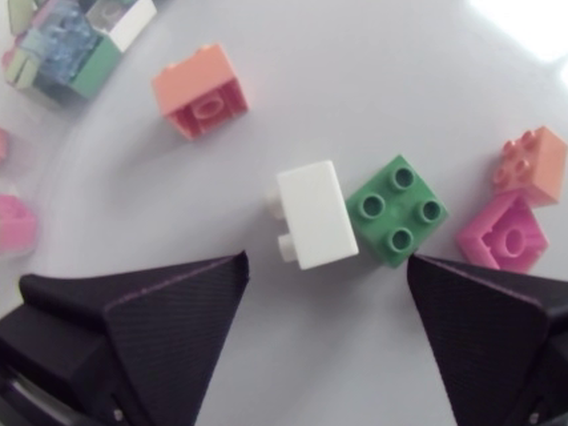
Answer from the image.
Work out whether the white brick at column 317, row 214 or the spot at column 240, row 183 is the more distant one.
The spot at column 240, row 183.
How far into the scene is the spot at column 514, row 139, counting from the camera?
12.2 cm.
What depth does the camera see the spot at column 190, row 24 at?
13.7 cm.
distance camera the green brick at column 397, row 208
10.4 cm.
What's the depth of the spot at column 434, row 181 in this frame?
12.3 cm.
What is the distance between the white brick at column 317, row 214 and the green brick at column 397, row 208, measured point to point?
3.2 cm.
What depth would a depth sensor at the camera report for the spot at column 241, row 369?
12.2 cm.
How far is the spot at column 434, row 181 to the spot at column 514, row 139?
5.8 cm.
